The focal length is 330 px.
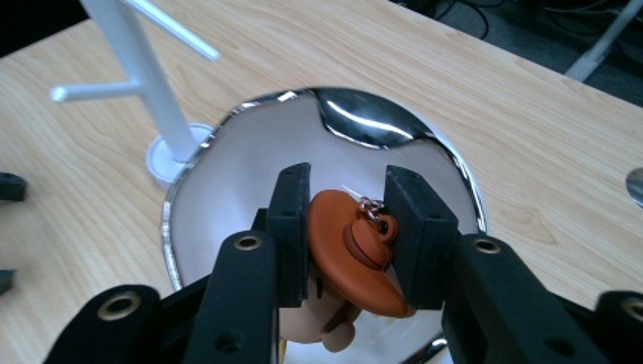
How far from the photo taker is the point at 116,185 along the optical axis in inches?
9.87

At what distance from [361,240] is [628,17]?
1.57 meters

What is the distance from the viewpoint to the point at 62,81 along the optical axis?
0.32m

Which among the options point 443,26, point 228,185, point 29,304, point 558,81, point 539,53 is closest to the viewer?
point 228,185

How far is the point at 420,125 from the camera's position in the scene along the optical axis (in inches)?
4.82

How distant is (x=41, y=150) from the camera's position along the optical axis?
0.27m

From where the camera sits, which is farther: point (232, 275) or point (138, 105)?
point (138, 105)

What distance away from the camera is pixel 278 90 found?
0.31 m

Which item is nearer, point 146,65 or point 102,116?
point 146,65

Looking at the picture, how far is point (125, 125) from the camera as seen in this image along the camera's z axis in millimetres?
285

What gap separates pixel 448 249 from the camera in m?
0.08

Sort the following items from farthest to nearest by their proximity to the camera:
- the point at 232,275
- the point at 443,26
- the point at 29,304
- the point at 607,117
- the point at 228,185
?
the point at 443,26 > the point at 607,117 > the point at 29,304 > the point at 228,185 > the point at 232,275

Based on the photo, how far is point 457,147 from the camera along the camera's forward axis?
0.26 m

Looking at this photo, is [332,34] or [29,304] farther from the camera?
[332,34]

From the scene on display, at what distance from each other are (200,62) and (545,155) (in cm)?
32.1

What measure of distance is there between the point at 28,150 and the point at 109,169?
0.257 ft

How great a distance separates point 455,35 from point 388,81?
10.5 centimetres

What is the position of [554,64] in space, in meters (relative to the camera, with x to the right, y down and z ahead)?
(0.924, -0.465, 1.295)

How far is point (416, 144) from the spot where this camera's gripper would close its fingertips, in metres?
0.04

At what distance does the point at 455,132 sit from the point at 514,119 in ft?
0.18

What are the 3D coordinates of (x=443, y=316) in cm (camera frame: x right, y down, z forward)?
(2.9, 3.2, 7.7)

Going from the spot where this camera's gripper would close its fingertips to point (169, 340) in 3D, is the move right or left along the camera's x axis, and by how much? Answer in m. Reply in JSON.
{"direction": "left", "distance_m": 0.038}

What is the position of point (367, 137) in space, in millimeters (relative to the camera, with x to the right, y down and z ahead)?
(17, -16, 120)

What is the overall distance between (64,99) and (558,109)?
0.35 meters

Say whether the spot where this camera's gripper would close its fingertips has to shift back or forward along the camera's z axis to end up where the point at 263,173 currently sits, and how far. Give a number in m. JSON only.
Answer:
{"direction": "forward", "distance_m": 0.071}

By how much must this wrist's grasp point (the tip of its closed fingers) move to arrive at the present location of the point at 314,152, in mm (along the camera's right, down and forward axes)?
(-12, -22, 67)

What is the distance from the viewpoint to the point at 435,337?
0.10 metres
